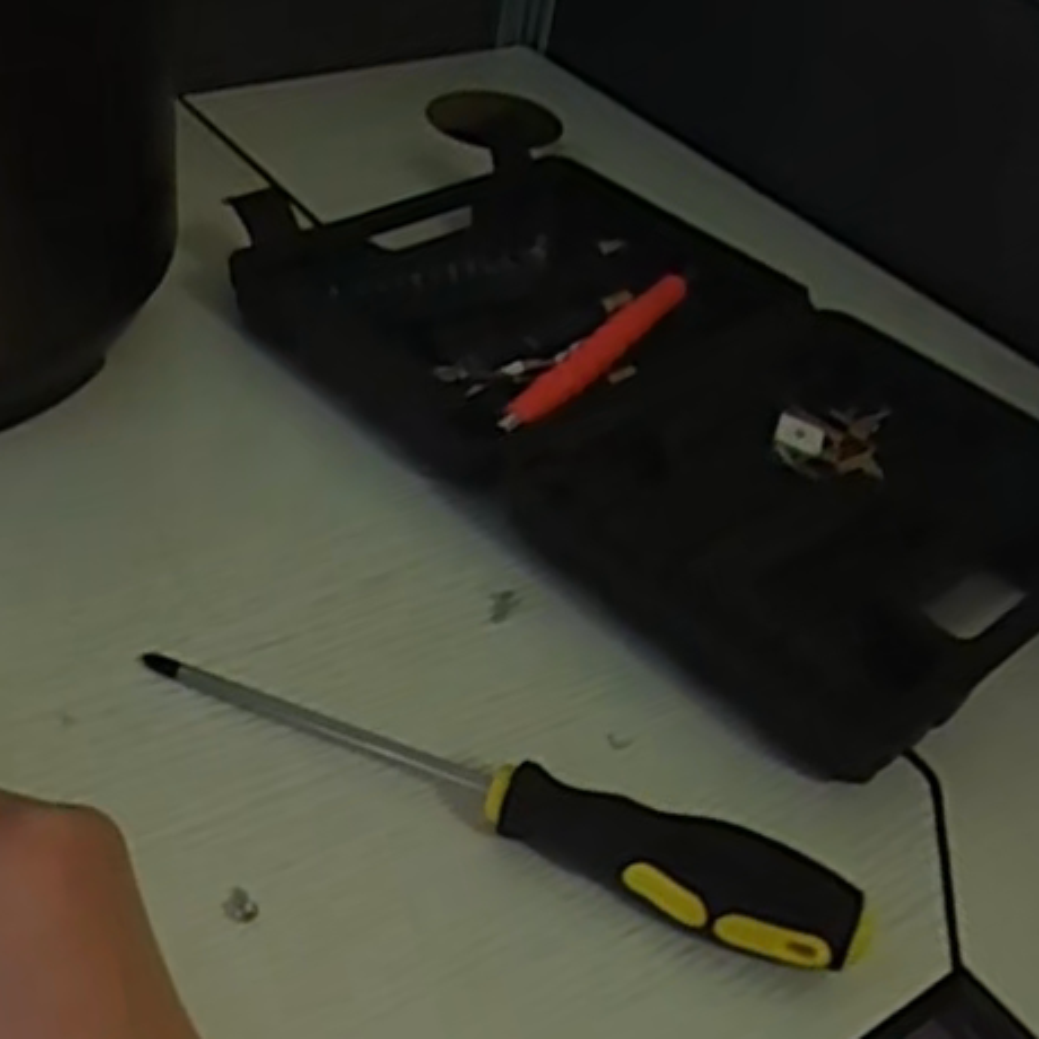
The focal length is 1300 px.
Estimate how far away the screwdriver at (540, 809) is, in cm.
37.9
